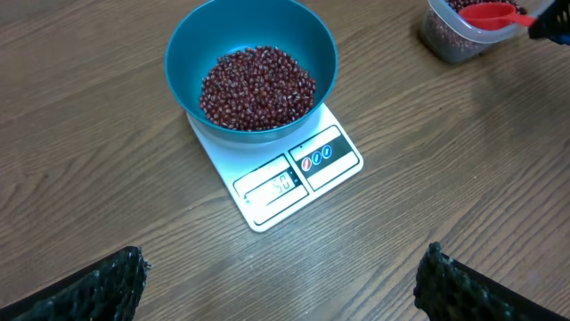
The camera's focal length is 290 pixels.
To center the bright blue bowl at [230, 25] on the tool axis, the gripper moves 6 centimetres left and 7 centimetres up.
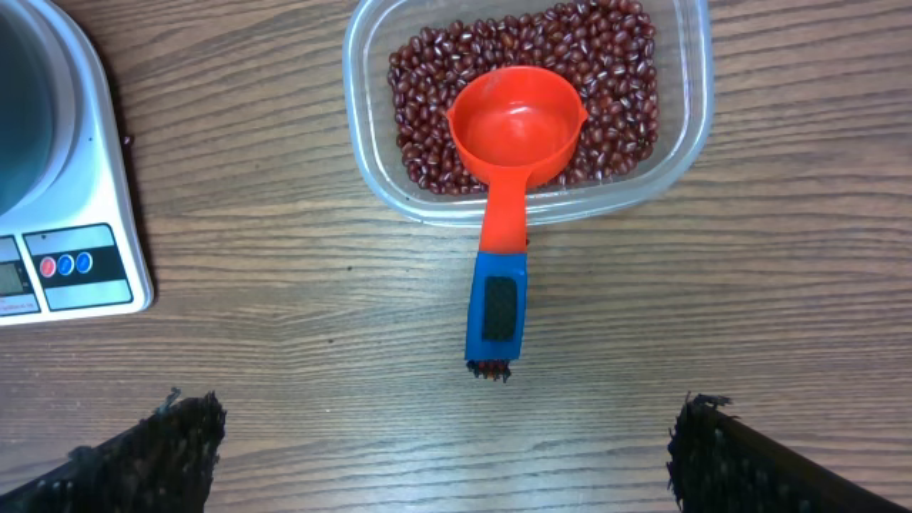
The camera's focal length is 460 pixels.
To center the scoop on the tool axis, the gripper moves 3 centimetres right and 4 centimetres up.
